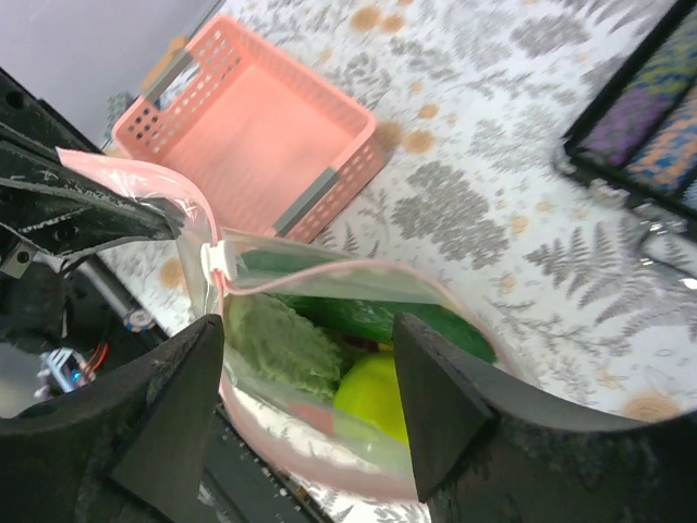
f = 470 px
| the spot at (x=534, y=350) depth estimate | 0.421 m |
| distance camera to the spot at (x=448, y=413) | 0.093 m |
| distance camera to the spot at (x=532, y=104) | 0.497 m |
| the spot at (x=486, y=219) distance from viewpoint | 0.472 m |
